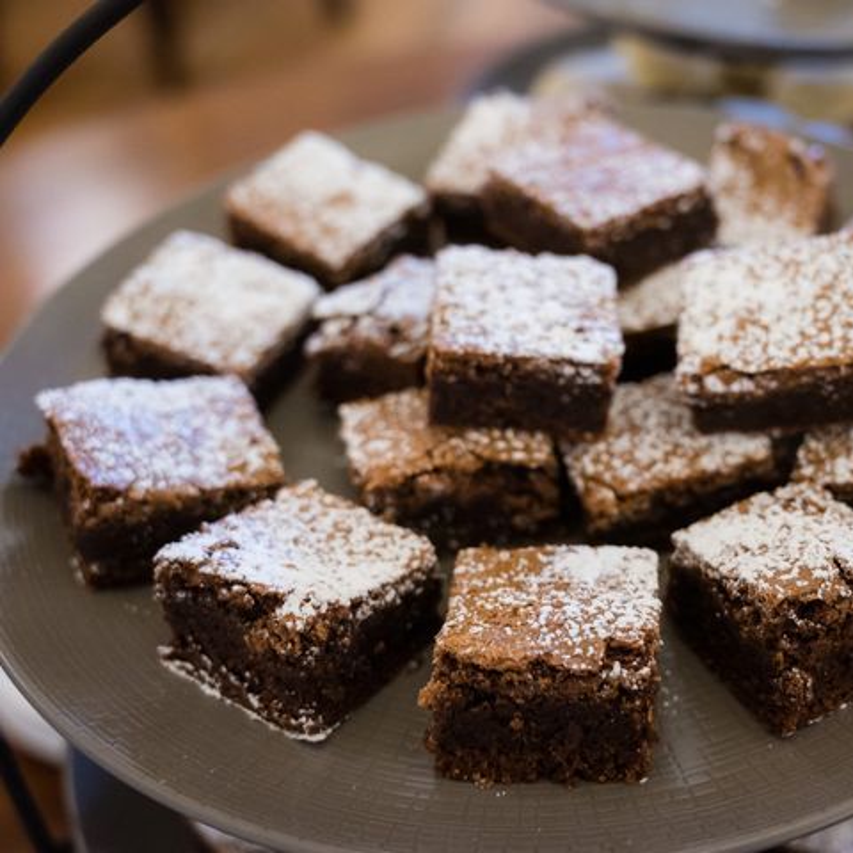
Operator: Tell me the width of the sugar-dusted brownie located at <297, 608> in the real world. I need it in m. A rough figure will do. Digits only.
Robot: 0.05
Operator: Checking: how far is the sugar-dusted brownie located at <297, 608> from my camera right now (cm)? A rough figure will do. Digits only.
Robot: 37
